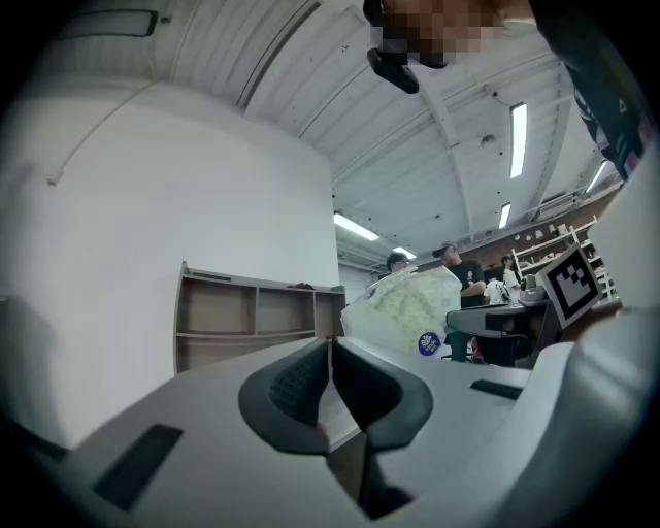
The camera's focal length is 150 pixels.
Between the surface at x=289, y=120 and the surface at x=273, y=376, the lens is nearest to the surface at x=273, y=376.
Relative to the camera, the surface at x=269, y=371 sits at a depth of six centimetres.
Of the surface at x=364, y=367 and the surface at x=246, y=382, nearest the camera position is the surface at x=246, y=382.
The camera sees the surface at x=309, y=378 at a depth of eight centimetres.
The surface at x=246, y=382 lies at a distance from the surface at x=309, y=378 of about four centimetres.
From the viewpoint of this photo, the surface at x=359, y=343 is nine centimetres away.
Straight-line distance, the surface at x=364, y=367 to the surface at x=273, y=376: five centimetres.
